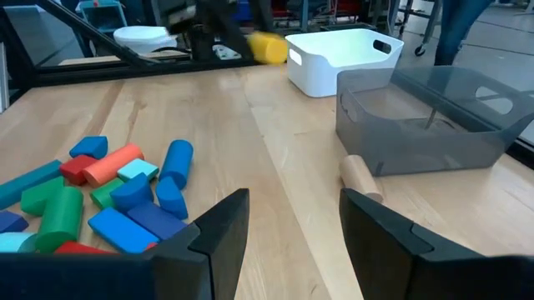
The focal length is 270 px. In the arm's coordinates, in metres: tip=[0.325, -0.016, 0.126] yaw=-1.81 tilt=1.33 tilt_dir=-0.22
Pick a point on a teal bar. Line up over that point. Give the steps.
Teal bar: pixel (45, 173)
Where the gripper would land: below the image
Offset right in the image ≈ -0.278 m
Offset up in the image ≈ 0.163 m
Image right, in the arm's axes = (cos(yaw), sin(yaw)) = (cos(-1.81), sin(-1.81)) = (-0.237, -0.972)
Image up, in the arm's axes = (-sin(yaw), cos(yaw)) = (0.972, -0.237)
Move = offset right * image right + offset up * image up = -0.278 * (-0.237, -0.972) + 0.163 * (0.972, -0.237) = (0.224, 0.232) m
Target = tip + move = (0.325, -0.016) + (0.224, 0.232) = (0.549, 0.216) m
Length of the move = sqrt(0.224^2 + 0.232^2) = 0.322 m
Lined up before the move (within 0.02 m)? 0.322 >= 0.02, so no
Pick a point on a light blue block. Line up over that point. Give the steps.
Light blue block: pixel (138, 167)
Where the gripper would land: below the image
Offset right in the image ≈ -0.171 m
Offset up in the image ≈ 0.170 m
Image right, in the arm's axes = (cos(yaw), sin(yaw)) = (cos(-1.81), sin(-1.81)) = (-0.237, -0.972)
Image up, in the arm's axes = (-sin(yaw), cos(yaw)) = (0.972, -0.237)
Move = offset right * image right + offset up * image up = -0.171 * (-0.237, -0.972) + 0.170 * (0.972, -0.237) = (0.206, 0.126) m
Target = tip + move = (0.325, -0.016) + (0.206, 0.126) = (0.531, 0.110) m
Length of the move = sqrt(0.206^2 + 0.126^2) = 0.241 m
Lined up before the move (within 0.02 m)? 0.241 >= 0.02, so no
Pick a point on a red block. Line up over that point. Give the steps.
Red block: pixel (71, 167)
Where the gripper would land: below the image
Offset right in the image ≈ -0.246 m
Offset up in the image ≈ 0.164 m
Image right, in the arm's axes = (cos(yaw), sin(yaw)) = (cos(-1.81), sin(-1.81)) = (-0.237, -0.972)
Image up, in the arm's axes = (-sin(yaw), cos(yaw)) = (0.972, -0.237)
Move = offset right * image right + offset up * image up = -0.246 * (-0.237, -0.972) + 0.164 * (0.972, -0.237) = (0.218, 0.200) m
Target = tip + move = (0.325, -0.016) + (0.218, 0.200) = (0.543, 0.184) m
Length of the move = sqrt(0.218^2 + 0.200^2) = 0.296 m
Lined up before the move (within 0.02 m)? 0.296 >= 0.02, so no
